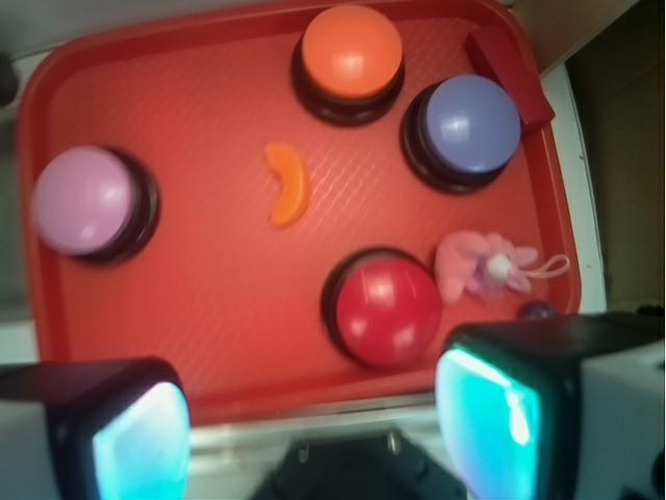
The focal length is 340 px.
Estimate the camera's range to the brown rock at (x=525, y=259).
Brown rock not found
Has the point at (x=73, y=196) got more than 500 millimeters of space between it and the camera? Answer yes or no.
No
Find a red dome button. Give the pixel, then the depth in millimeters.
(x=387, y=307), 241 millimeters
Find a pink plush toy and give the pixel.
(x=479, y=266)
